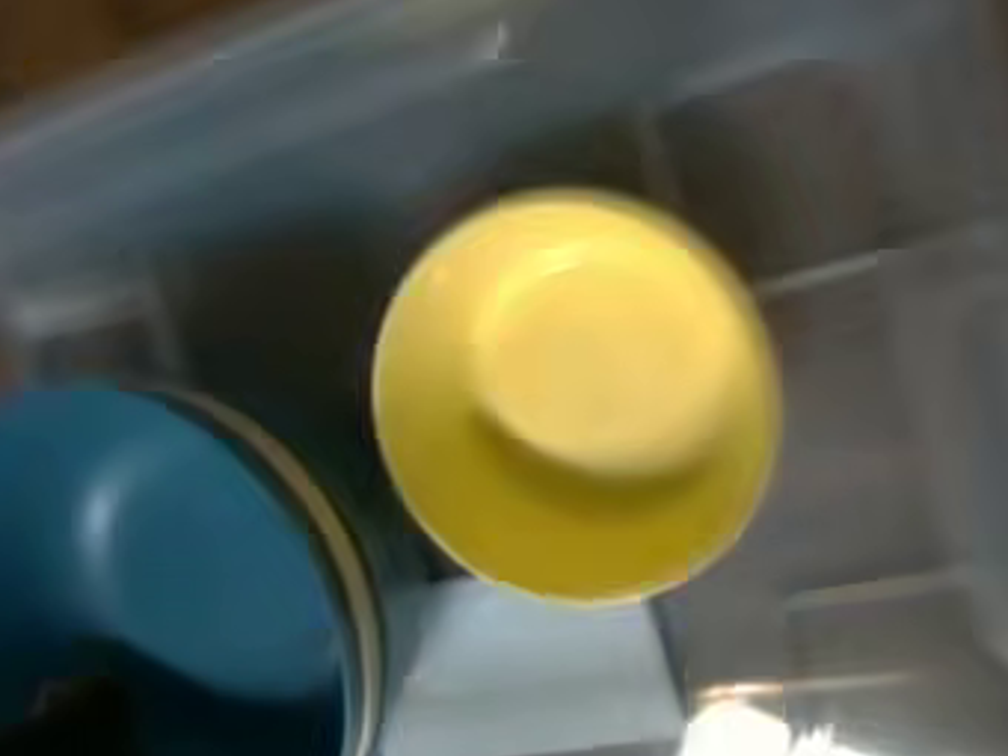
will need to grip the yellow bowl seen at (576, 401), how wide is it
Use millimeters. About 126 mm
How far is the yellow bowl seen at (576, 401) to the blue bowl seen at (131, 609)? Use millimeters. About 191 mm
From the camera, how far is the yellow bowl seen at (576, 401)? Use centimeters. About 33 cm
